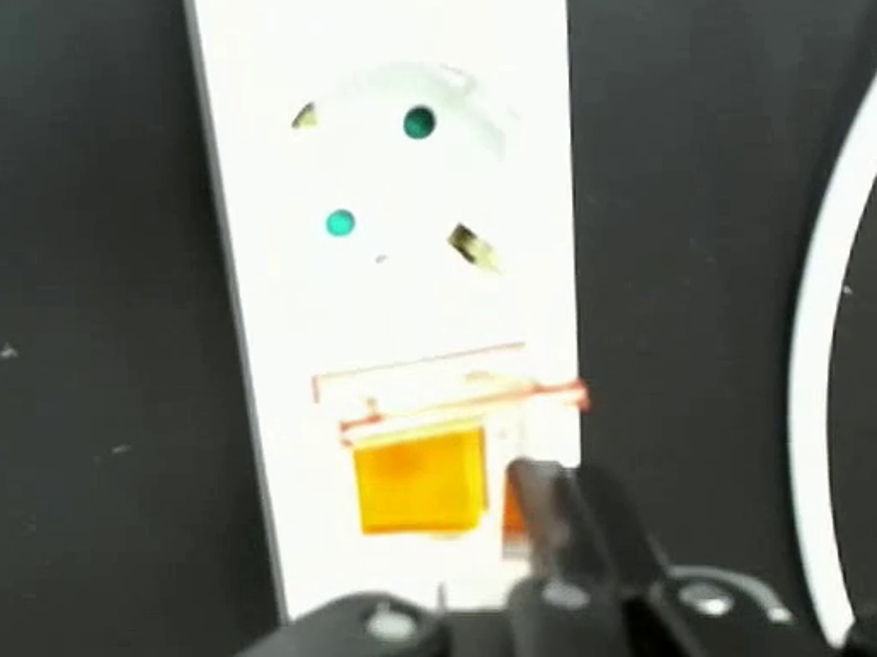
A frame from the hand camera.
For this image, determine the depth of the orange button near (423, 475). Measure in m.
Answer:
Roughly 0.190 m from the viewpoint.
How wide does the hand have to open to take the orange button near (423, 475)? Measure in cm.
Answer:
Somewhere near 1.9 cm.
